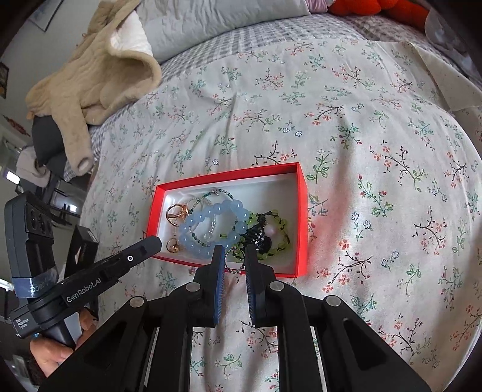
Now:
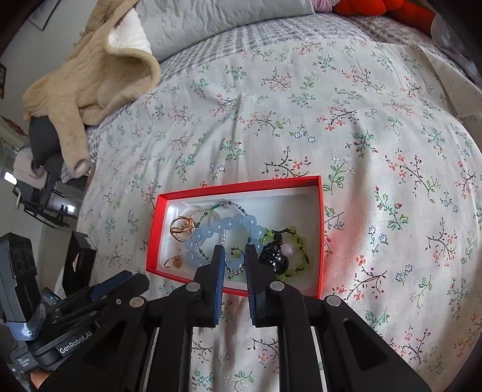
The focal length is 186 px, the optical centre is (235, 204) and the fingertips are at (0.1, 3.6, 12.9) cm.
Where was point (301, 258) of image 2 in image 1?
[282, 238]
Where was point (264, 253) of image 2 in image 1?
[248, 233]
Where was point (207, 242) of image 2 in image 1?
[199, 226]
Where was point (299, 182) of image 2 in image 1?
[281, 169]
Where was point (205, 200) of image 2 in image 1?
[198, 189]
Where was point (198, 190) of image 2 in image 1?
[192, 180]
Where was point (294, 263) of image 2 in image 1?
[276, 244]
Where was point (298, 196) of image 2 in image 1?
[281, 182]
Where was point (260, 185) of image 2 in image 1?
[247, 173]
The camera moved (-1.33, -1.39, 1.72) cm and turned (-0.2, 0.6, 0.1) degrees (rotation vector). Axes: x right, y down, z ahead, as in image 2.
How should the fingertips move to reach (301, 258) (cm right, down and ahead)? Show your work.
In image 1: (282, 238)
Lens distortion: too large to triangulate
Depth by eye ≈ 13.4 cm
Right of the camera ≈ 5.1 cm
Down from the camera ≈ 4.2 cm
Offset = (right, down, depth) − fingertips = (5.1, 4.2, 13.4) − (0.1, 3.6, 12.9) = (5.0, 0.6, 0.5) cm
Between the fingers? maybe
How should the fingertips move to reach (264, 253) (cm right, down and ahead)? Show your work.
In image 1: (248, 233)
Lens distortion: small
Without the rotation = (248, 233) rotated by (0.2, -0.6, -0.1) degrees = (246, 232)
Disparity in y = 232 − 253 = -21 px
Pixels from centre = 232 − 204 = 28 px
Depth = (focal length × move down − pixels from centre × move ahead) ÷ disparity = (186 × (-1.39) − 28 × 1.72) ÷ (-21) = (-258.54 − 48.16) ÷ (-21) = -306.7 ÷ (-21) = 14.6 cm
Right of the camera ≈ 2.3 cm
Down from the camera ≈ 4.0 cm
Offset = (right, down, depth) − fingertips = (2.3, 4.0, 14.6) − (0.1, 3.6, 12.9) = (2.2, 0.4, 1.7) cm
Between the fingers? no
